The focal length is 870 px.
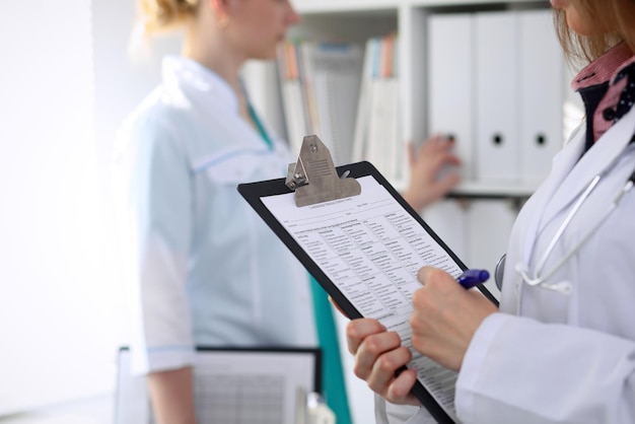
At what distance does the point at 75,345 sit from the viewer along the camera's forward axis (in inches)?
88.5

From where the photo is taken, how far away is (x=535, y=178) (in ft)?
7.01

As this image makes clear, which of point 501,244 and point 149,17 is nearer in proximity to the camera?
point 149,17

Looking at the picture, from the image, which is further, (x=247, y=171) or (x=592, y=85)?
(x=247, y=171)

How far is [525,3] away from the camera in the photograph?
220 cm

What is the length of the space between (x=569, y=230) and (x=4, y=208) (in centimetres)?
160

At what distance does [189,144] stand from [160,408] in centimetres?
49

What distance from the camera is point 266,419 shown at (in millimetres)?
1591

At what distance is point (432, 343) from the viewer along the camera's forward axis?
0.80m

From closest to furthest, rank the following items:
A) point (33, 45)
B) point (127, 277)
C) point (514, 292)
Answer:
point (514, 292) → point (127, 277) → point (33, 45)

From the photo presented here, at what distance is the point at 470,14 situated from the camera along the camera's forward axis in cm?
221

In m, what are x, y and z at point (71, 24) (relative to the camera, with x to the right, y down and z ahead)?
(-0.60, -0.46, 2.12)

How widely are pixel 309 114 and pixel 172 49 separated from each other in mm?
478

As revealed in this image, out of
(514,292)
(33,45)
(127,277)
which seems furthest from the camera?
(33,45)

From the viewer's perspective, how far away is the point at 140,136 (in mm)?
1612

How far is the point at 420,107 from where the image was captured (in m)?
2.26

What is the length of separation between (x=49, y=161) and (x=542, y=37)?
1238 millimetres

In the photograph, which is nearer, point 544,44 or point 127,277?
point 127,277

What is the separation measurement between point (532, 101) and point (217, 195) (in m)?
0.89

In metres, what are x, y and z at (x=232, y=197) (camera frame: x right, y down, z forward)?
(-0.16, -0.03, 1.67)

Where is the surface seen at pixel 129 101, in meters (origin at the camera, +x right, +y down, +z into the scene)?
(-0.50, -0.29, 2.31)

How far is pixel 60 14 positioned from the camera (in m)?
2.10

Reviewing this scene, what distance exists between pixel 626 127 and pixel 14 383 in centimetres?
177
